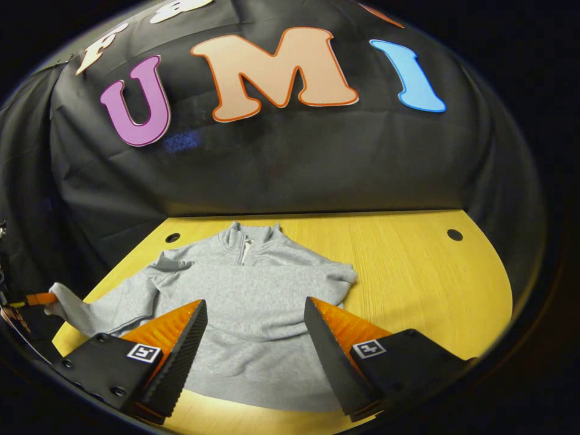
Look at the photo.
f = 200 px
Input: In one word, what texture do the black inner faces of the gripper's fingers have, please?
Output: Ridged
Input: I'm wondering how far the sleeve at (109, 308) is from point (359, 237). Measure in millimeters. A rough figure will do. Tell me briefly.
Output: Roughly 630 millimeters in a straight line.
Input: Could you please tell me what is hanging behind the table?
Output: A black cloth backdrop with large colourful letters on it hangs behind the table.
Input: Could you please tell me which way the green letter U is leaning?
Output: The letter U is actually purple rather than green, and its top leans slightly to the left.
